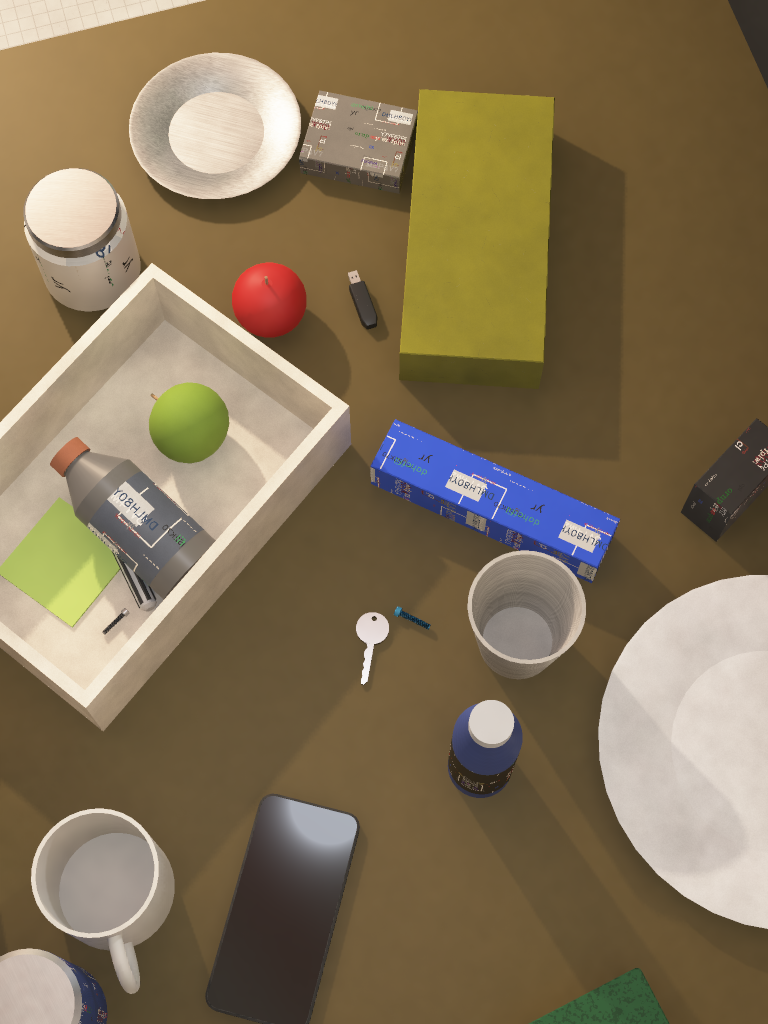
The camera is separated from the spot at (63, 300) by 133 centimeters.
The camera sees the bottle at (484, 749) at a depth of 108 centimeters.
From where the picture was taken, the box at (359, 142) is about 137 centimeters away.
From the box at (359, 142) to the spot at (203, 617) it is 43 centimeters.
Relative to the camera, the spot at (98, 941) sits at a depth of 110 centimeters.
